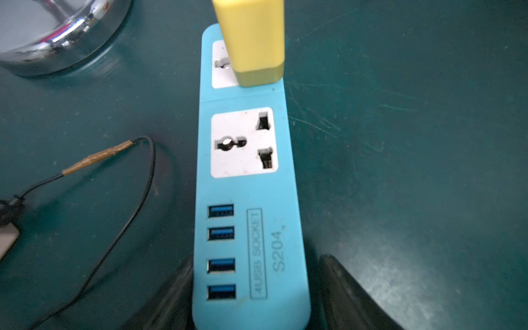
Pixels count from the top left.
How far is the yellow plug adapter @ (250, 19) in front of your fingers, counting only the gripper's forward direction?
0.022 m in the pointing direction.

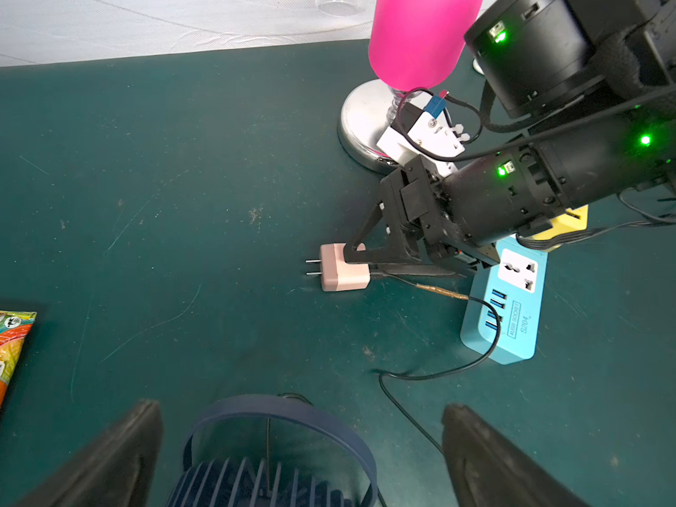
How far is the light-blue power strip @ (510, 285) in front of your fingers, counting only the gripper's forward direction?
0.172 m in the pointing direction.

